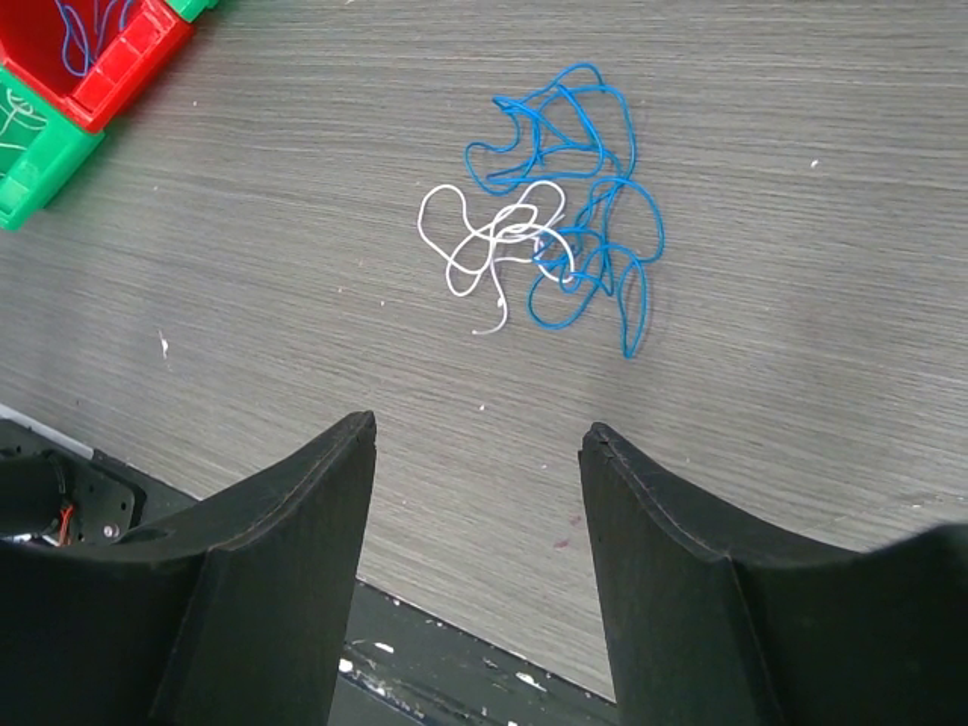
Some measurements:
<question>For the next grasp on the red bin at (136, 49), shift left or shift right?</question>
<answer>The side of the gripper that the red bin at (136, 49) is on is the left.</answer>
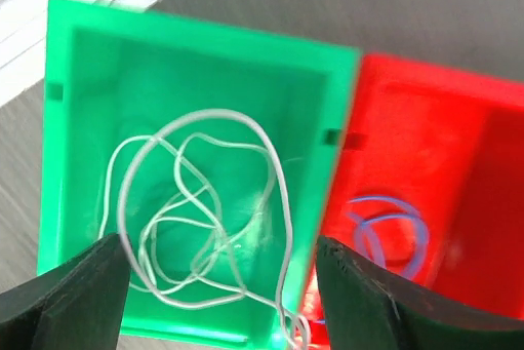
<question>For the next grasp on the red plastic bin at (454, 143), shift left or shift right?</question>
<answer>The side of the gripper that the red plastic bin at (454, 143) is on is the right.</answer>
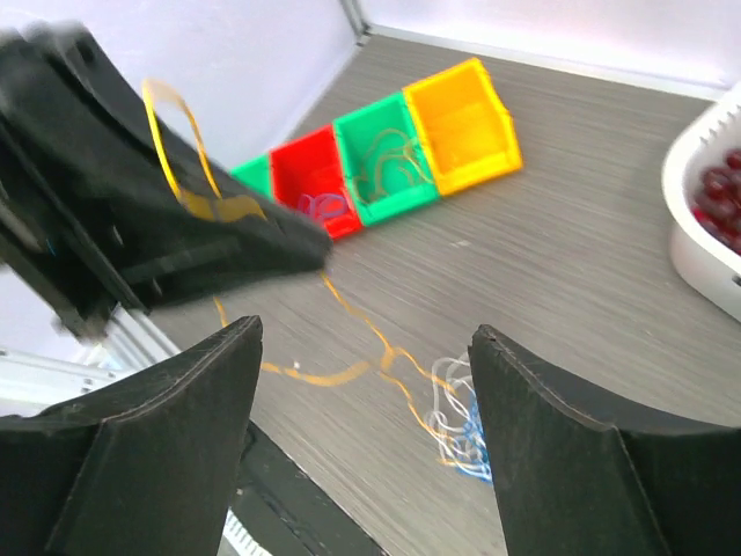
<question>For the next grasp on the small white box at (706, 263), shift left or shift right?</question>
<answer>The side of the gripper that the small white box at (706, 263) is on is the right.</answer>
